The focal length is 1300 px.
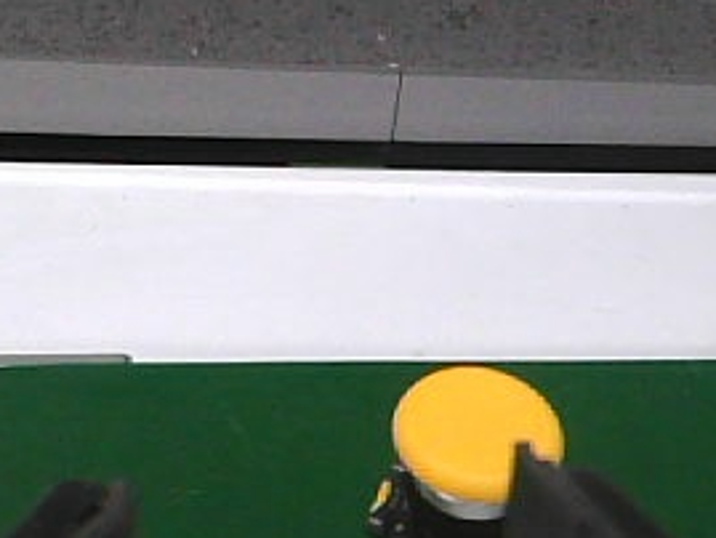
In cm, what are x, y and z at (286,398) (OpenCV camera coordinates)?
(-2.2, 3.9, 39.6)

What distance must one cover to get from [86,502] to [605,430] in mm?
302

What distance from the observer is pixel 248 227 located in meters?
0.56

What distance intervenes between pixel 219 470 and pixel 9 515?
5.9 cm

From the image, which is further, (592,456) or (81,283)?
(81,283)

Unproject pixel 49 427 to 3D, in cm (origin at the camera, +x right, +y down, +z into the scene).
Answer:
(-9.1, 4.6, 38.1)

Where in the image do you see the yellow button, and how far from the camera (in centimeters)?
[469,475], 28.3 centimeters

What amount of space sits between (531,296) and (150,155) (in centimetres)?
18.4

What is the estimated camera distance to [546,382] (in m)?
0.41

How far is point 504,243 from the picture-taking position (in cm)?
56.3

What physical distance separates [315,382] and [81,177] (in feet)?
0.71

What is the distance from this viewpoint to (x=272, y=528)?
0.36m

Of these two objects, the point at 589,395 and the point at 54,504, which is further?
the point at 589,395

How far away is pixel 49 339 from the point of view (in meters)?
0.50

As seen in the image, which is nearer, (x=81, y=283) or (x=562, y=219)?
(x=81, y=283)

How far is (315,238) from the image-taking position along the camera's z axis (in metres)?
0.56

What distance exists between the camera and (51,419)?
0.38m

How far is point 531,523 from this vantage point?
0.12 m
